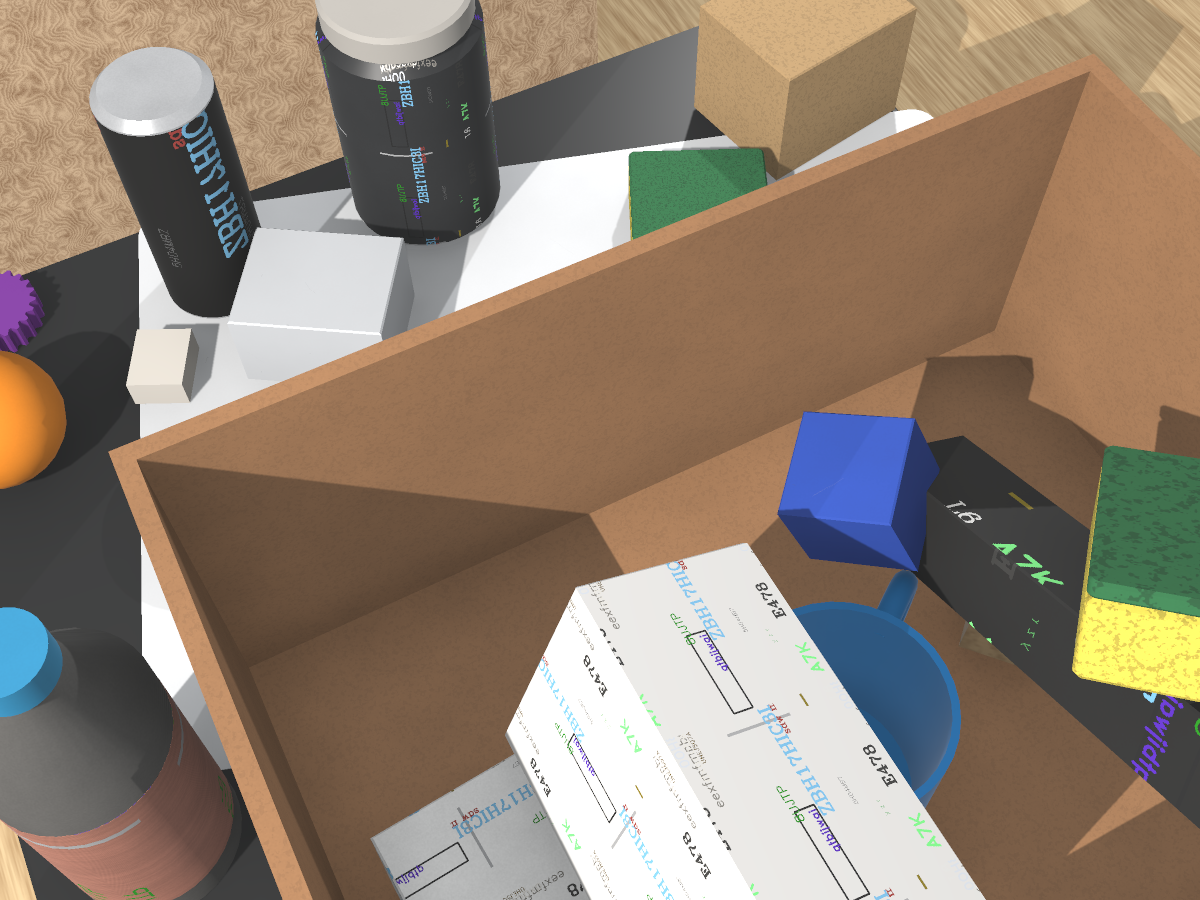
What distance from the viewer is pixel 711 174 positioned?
71.9 centimetres

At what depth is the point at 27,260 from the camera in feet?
3.562

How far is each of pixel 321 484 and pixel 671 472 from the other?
0.185 metres

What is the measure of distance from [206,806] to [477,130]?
337mm

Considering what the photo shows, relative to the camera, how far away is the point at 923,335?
26.10 inches

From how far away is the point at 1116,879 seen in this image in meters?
0.552

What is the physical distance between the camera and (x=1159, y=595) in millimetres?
419

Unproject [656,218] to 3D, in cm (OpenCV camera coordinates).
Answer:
(2.8, -11.5, 70.3)

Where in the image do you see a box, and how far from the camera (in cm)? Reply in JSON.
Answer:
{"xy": [317, 299], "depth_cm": 65.7}

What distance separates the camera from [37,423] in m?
0.626

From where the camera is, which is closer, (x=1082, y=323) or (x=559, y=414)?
(x=559, y=414)

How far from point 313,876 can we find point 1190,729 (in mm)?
275

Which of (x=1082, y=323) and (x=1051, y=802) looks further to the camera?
(x=1082, y=323)

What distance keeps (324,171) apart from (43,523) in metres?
0.240

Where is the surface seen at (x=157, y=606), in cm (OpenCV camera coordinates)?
(-19.4, 6.9, 62.3)

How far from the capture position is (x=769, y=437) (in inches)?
26.12

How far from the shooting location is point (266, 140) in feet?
3.629

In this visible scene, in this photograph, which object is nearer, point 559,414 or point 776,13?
point 559,414
